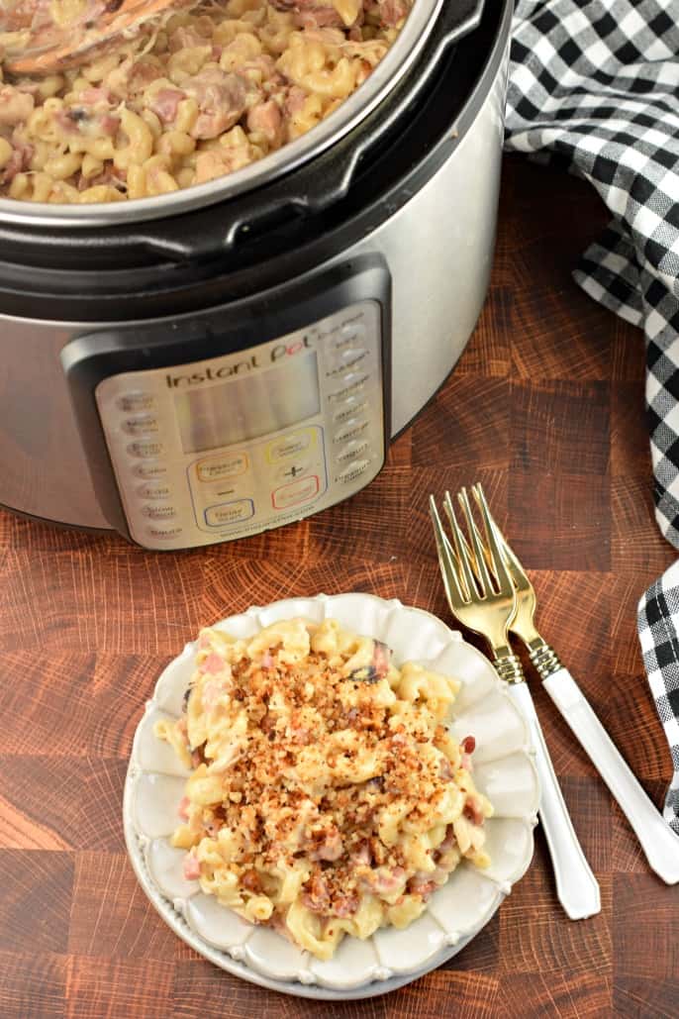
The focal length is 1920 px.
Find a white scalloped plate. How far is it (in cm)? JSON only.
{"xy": [386, 943], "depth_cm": 77.5}
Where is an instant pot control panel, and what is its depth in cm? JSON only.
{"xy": [237, 427], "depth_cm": 76.7}
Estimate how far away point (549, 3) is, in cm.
94.6
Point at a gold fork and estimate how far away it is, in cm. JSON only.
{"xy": [494, 621], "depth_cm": 85.7}
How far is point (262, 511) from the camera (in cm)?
83.1
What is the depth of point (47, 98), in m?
0.761
